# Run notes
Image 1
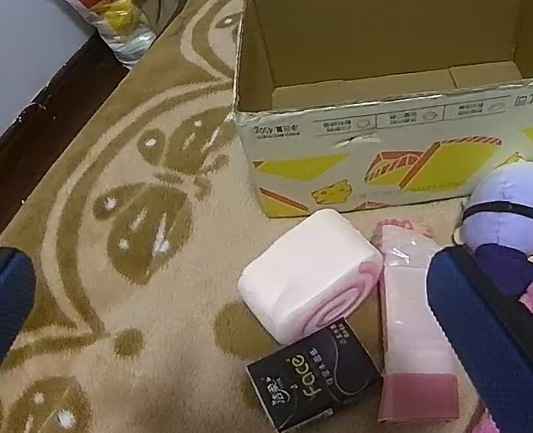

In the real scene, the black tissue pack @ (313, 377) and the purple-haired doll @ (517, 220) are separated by 15.0 centimetres, point to point.
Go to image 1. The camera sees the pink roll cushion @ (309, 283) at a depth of 26.5 centimetres.
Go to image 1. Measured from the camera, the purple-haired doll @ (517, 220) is 25.4 centimetres away.
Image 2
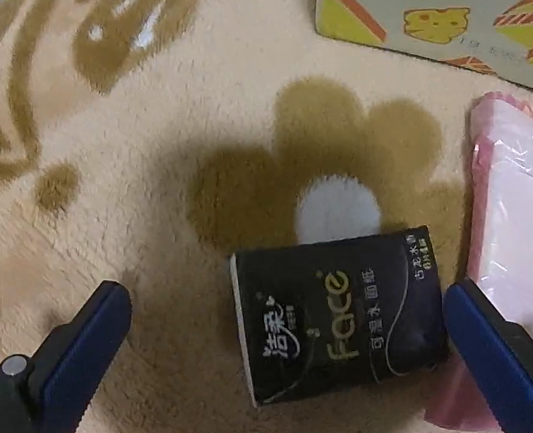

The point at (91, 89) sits 16.5 centimetres from the camera.
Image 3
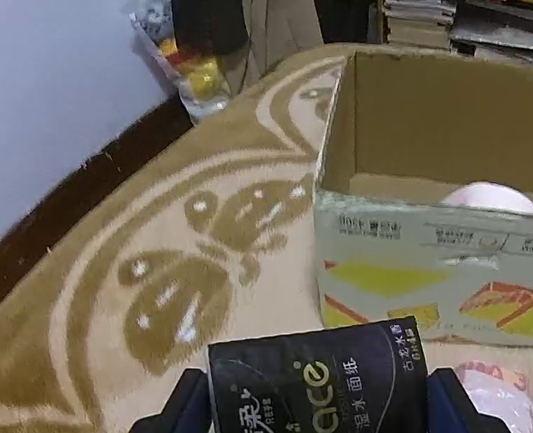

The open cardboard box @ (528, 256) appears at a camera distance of 16.4 centimetres.
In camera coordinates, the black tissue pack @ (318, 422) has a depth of 10.4 centimetres.
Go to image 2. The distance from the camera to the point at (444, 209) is 13.6 centimetres.
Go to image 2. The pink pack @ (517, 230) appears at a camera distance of 11.6 centimetres.
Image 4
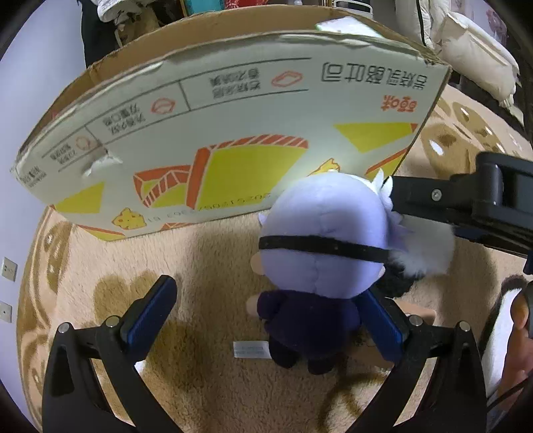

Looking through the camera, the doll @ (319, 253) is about 7.8 centimetres away.
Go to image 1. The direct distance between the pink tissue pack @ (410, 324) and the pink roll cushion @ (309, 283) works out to 6.7 centimetres.
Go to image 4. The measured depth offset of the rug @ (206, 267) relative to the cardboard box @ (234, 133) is 5.0 centimetres.
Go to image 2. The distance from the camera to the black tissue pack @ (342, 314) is 10.5 centimetres.
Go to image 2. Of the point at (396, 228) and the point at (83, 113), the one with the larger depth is the point at (83, 113).
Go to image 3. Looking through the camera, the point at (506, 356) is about 21.5 centimetres away.
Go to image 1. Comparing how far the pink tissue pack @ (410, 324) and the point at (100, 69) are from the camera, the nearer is the pink tissue pack @ (410, 324).
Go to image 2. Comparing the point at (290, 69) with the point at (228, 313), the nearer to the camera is the point at (228, 313).
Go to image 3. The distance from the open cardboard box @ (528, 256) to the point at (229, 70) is 110.3 centimetres.
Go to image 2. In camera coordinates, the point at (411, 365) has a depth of 10.1 centimetres.
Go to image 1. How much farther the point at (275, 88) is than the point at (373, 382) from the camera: 17.4 centimetres.
